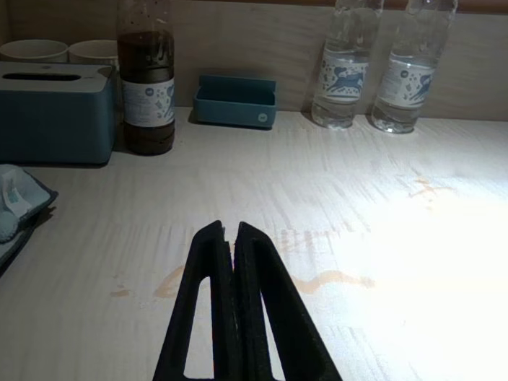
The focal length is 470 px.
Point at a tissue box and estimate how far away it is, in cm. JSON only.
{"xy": [37, 114], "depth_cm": 50.3}
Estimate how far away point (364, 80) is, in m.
0.661
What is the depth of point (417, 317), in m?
0.373
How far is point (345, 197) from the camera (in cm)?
51.5
